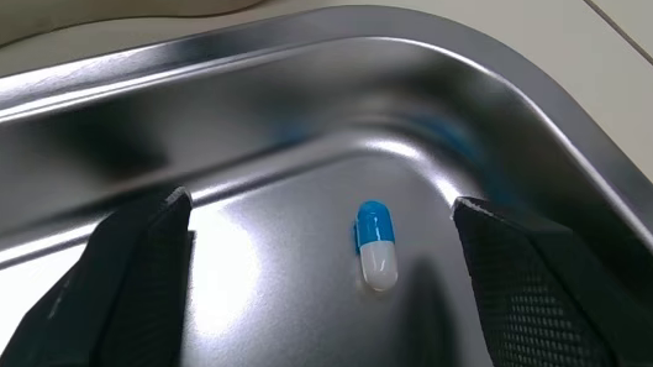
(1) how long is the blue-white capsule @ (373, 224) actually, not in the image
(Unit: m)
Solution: 0.020
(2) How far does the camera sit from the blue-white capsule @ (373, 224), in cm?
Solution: 10.7
